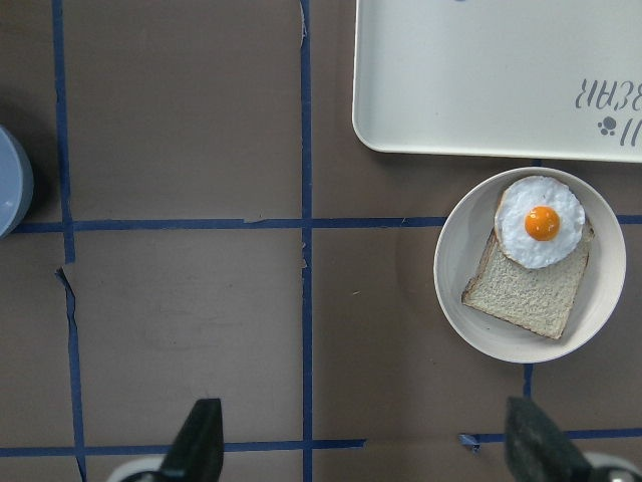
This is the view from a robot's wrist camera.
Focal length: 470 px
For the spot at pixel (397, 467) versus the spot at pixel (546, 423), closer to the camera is the spot at pixel (546, 423).
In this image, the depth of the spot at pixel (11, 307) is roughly 19 inches.
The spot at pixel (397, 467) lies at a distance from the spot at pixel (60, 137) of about 20 inches.
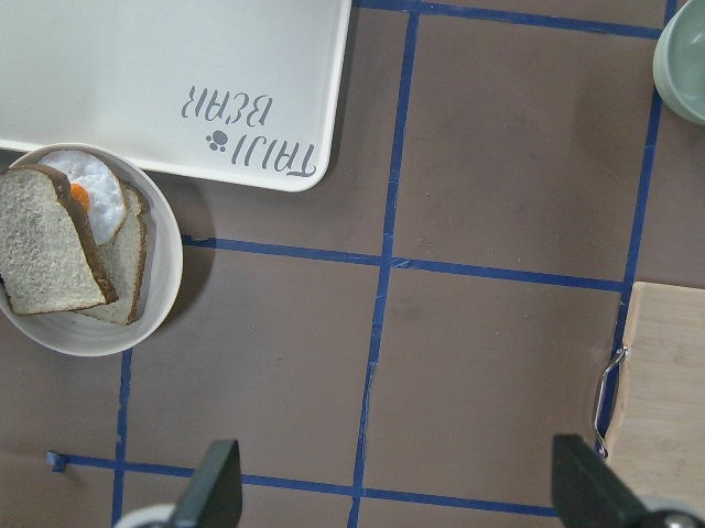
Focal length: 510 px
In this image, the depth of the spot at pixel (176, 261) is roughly 19 inches.
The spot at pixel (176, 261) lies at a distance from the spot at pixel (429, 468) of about 13 inches.
